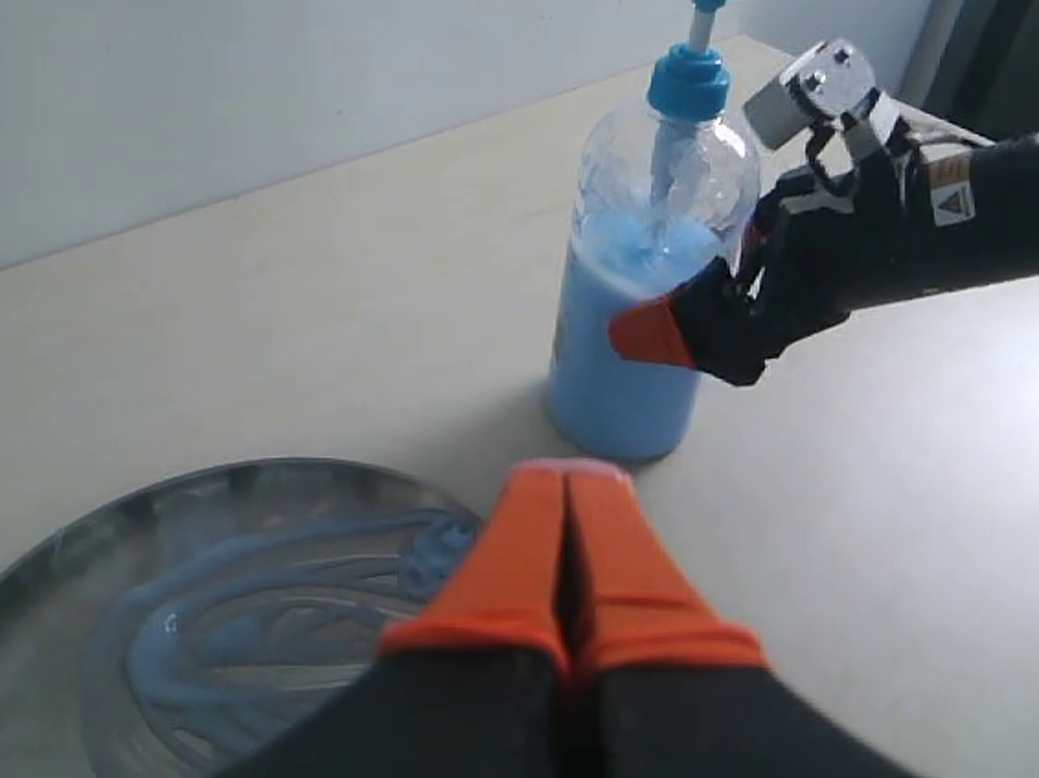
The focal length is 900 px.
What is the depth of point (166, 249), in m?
0.616
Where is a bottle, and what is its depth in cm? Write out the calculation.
Position in the image: (670, 181)
Edge pixels: (580, 190), (747, 217)
Size in the image = sqrt((747 - 580)^2 + (217 - 190)^2) = 169 px
Actual size ≈ 7.5 cm
Depth = focal length * actual size / size in the image = 900 * 7.5 / 169 = 39.9 cm
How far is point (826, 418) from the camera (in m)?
0.549
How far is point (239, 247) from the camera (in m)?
0.625
